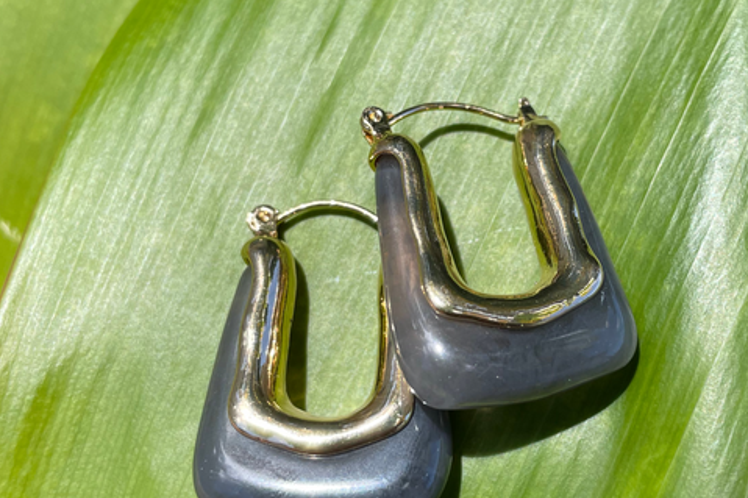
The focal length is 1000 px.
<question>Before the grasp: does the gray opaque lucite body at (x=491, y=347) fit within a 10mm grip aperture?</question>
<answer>no</answer>
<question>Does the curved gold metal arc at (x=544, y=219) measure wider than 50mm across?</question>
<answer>no</answer>
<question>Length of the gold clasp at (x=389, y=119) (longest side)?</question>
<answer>18mm</answer>
